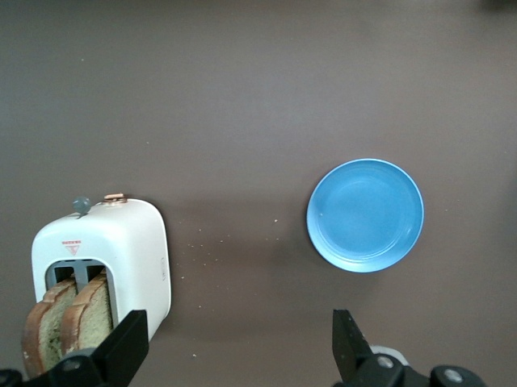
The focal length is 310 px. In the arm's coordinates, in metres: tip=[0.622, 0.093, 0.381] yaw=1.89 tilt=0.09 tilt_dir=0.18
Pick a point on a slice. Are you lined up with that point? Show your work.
Slice: pixel (40, 340)
Where the gripper would land: (258, 193)
Error right in the image ~ -0.237 m
Error up in the image ~ -0.122 m
Image right, in the arm's axes = (cos(yaw), sin(yaw)) = (cos(1.89), sin(1.89)) = (-0.314, 0.949)
Image up, in the arm's axes = (-sin(yaw), cos(yaw)) = (-0.949, -0.314)
Move = error right * image right + error up * image up = -0.237 * (-0.314, 0.949) + (-0.122) * (-0.949, -0.314) = (0.190, -0.187) m
Target = tip + move = (0.622, 0.093) + (0.190, -0.187) = (0.812, -0.094) m
Distance to move = sqrt(0.190**2 + (-0.187)**2) = 0.267 m
Lined up (within 0.02 m)? 0.267 >= 0.02, so no
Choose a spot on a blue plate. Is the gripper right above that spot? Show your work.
Blue plate: pixel (365, 211)
Where the gripper would land: (258, 193)
Error right in the image ~ 0.186 m
Error up in the image ~ -0.035 m
Image right, in the arm's axes = (cos(yaw), sin(yaw)) = (cos(1.89), sin(1.89)) = (-0.314, 0.949)
Image up, in the arm's axes = (-sin(yaw), cos(yaw)) = (-0.949, -0.314)
Move = error right * image right + error up * image up = 0.186 * (-0.314, 0.949) + (-0.035) * (-0.949, -0.314) = (-0.025, 0.188) m
Target = tip + move = (0.622, 0.093) + (-0.025, 0.188) = (0.597, 0.281) m
Distance to move = sqrt((-0.025)**2 + 0.188**2) = 0.190 m
Lined up (within 0.02 m)? 0.190 >= 0.02, so no
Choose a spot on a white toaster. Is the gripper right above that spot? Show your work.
White toaster: pixel (119, 238)
Where the gripper would land: (258, 193)
Error right in the image ~ -0.174 m
Error up in the image ~ -0.028 m
Image right, in the arm's axes = (cos(yaw), sin(yaw)) = (cos(1.89), sin(1.89)) = (-0.314, 0.949)
Image up, in the arm's axes = (-sin(yaw), cos(yaw)) = (-0.949, -0.314)
Move = error right * image right + error up * image up = -0.174 * (-0.314, 0.949) + (-0.028) * (-0.949, -0.314) = (0.081, -0.156) m
Target = tip + move = (0.622, 0.093) + (0.081, -0.156) = (0.703, -0.063) m
Distance to move = sqrt(0.081**2 + (-0.156)**2) = 0.176 m
Lined up (within 0.02 m)? 0.176 >= 0.02, so no
